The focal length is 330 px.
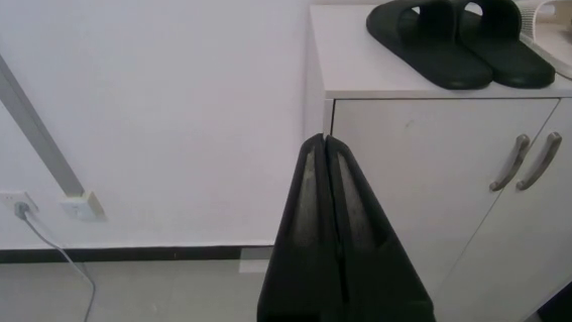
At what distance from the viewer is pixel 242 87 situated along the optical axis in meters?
0.623

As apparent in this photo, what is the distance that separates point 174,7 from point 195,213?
0.503 m

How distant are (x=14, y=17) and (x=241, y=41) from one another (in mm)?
354

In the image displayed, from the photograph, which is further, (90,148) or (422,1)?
(90,148)

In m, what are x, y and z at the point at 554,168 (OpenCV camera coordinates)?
(0.332, 0.009, 0.400)

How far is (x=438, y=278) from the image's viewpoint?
57.9cm

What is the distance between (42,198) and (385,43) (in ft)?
2.779

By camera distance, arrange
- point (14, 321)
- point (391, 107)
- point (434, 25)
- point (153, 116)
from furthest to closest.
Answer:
point (14, 321), point (153, 116), point (434, 25), point (391, 107)

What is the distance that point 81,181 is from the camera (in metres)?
0.776

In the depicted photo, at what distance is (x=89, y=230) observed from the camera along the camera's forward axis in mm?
899

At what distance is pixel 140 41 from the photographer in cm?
56.4

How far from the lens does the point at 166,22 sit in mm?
545

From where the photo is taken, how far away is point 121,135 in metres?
0.692

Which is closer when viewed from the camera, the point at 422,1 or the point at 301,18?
the point at 422,1

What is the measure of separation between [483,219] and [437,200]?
96mm

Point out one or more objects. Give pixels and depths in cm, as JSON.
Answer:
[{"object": "black slippers", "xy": [460, 36], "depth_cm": 38.3}]

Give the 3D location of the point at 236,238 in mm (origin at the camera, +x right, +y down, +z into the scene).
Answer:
(-138, 216, 935)

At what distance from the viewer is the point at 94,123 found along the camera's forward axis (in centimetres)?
67.2
